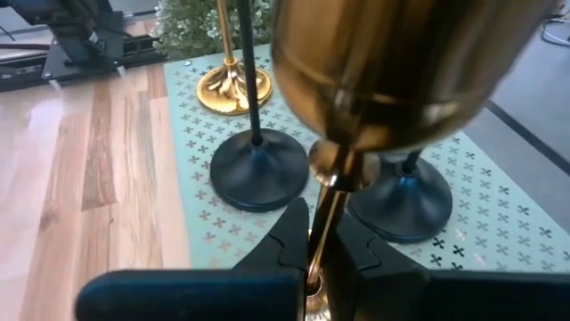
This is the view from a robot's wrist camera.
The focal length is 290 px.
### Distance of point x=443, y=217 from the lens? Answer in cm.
About 17 cm.

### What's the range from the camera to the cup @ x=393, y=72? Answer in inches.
It's about 2 in away.

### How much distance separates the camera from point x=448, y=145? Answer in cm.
Roughly 22 cm.

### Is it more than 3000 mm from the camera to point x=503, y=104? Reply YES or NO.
NO.

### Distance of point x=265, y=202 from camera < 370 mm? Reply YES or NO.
YES.

